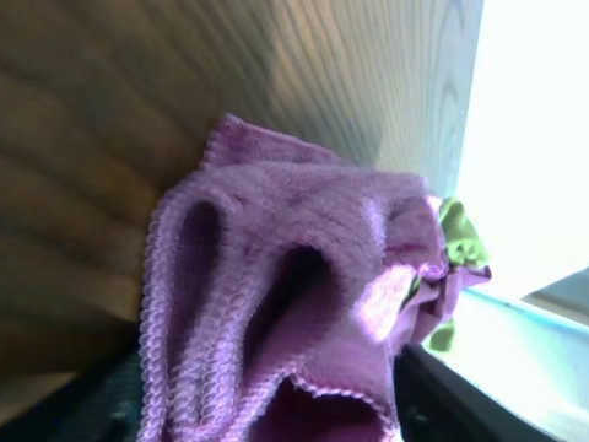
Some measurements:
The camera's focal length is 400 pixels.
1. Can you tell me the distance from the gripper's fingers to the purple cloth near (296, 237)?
Around 3.3 cm
